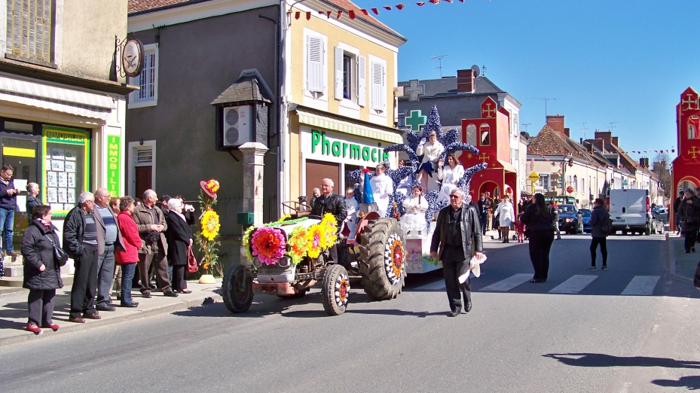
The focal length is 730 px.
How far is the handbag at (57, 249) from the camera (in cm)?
912.0
